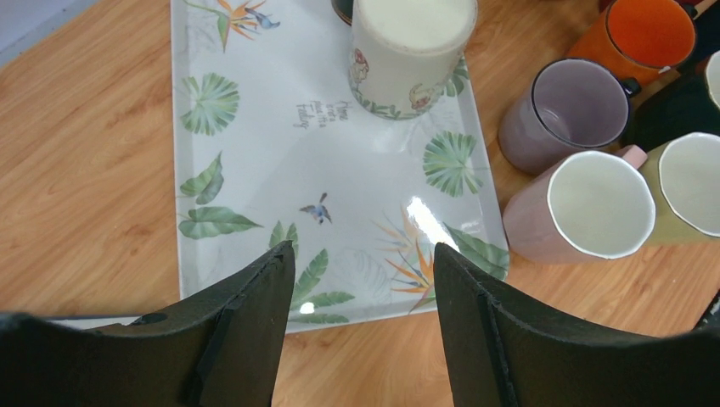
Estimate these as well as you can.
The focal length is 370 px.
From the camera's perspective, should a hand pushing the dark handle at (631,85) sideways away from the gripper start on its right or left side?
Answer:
Left
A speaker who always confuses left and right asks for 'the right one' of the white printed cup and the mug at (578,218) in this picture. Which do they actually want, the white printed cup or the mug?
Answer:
The white printed cup
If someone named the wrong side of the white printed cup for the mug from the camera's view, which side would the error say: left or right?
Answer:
Left
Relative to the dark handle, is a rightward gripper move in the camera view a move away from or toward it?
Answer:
Toward
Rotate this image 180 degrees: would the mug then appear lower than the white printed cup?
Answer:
No
